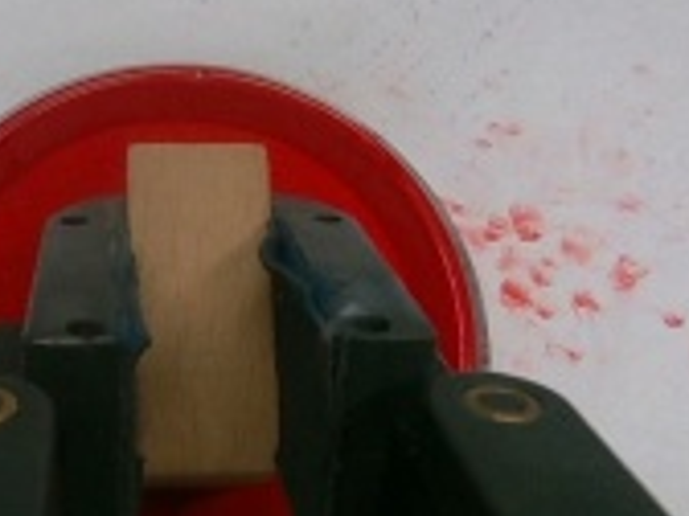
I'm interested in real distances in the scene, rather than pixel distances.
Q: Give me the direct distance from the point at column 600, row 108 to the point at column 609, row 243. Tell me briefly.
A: Around 2.3 cm.
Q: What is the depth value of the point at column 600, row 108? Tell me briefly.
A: Maybe 15.4 cm.
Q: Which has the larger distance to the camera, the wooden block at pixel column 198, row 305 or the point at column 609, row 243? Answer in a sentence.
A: The farther one is the point at column 609, row 243.
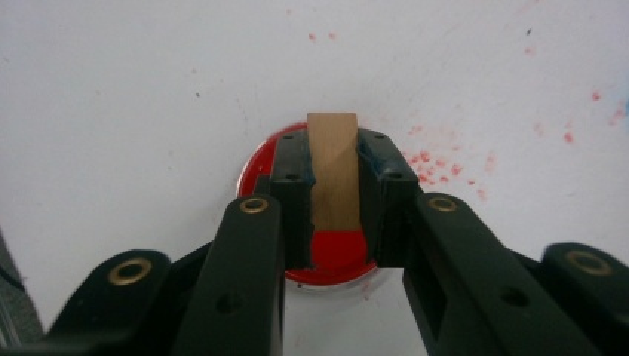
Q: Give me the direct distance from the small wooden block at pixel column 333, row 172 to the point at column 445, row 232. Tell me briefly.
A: Around 4.3 cm.
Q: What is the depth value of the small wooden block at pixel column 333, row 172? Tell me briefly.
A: Maybe 10.3 cm.
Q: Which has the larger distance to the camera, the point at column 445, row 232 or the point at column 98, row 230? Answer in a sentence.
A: The farther one is the point at column 98, row 230.
